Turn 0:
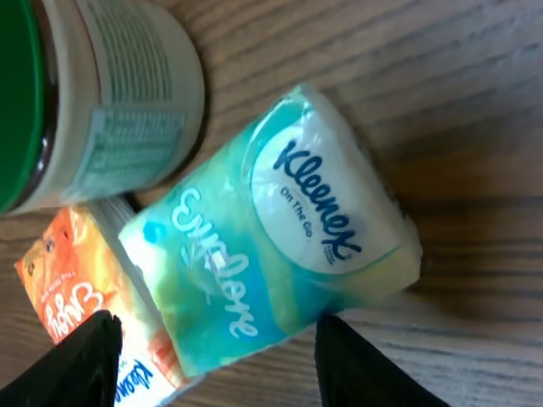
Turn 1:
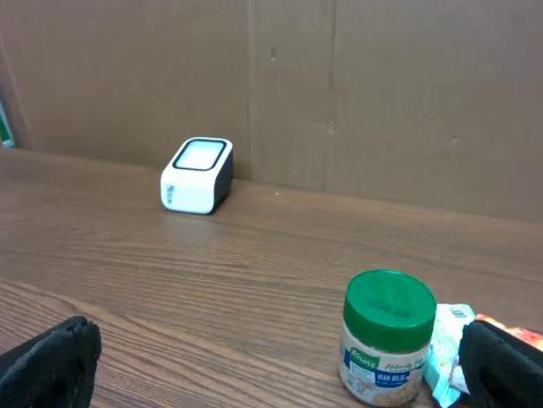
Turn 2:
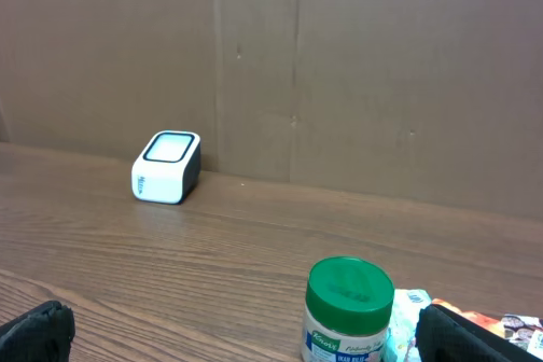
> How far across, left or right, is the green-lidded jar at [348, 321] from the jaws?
Right: 6.7 centimeters
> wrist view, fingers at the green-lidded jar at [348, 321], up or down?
Down
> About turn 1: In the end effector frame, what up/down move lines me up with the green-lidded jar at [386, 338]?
Down: 11.5 centimeters
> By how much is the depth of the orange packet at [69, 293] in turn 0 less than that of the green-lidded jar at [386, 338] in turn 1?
11.6 centimeters
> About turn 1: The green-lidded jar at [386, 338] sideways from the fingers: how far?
Right: 6.6 centimeters
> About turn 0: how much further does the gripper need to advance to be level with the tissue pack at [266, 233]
0.9 centimeters
